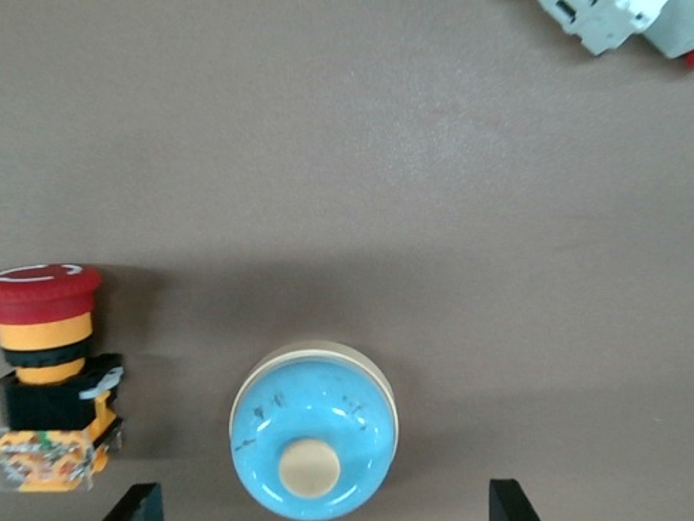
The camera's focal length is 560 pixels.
From where the picture was taken, the red emergency button located at [40, 374] is about nineteen centimetres away.
The distance from the camera to the surface at [517, 25] is twenty centimetres.
The distance of the red emergency button located at [40, 374] from the surface at [345, 245] is about eleven centimetres.
